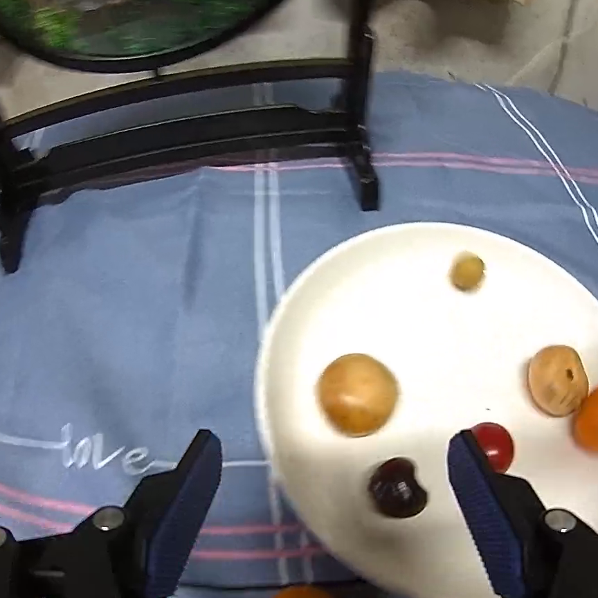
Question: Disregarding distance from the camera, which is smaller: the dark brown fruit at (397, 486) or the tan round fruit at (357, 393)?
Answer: the dark brown fruit

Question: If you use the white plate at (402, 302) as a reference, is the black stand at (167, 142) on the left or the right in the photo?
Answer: left

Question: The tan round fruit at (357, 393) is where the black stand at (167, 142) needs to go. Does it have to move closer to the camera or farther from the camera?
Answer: closer

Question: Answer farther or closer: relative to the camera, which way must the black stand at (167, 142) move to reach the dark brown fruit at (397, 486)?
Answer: closer

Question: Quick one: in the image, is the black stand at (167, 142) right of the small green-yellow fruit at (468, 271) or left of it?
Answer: left

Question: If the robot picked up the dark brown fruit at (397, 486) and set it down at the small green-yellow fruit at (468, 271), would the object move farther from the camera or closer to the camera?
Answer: farther

